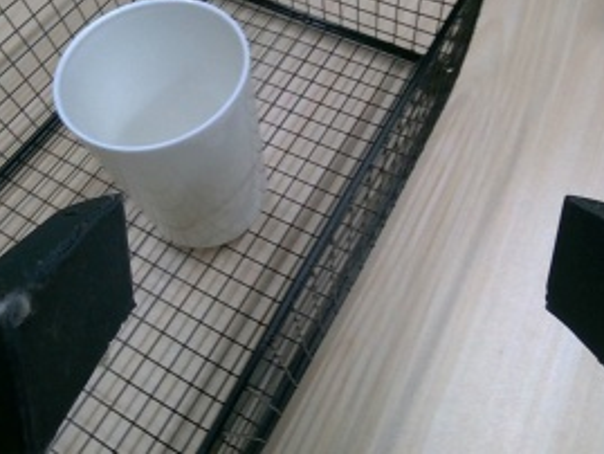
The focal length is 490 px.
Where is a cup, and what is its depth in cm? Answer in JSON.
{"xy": [151, 91], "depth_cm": 23.0}
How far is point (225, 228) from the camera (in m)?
0.233
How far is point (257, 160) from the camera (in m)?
0.217
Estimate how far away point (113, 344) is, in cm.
23.4
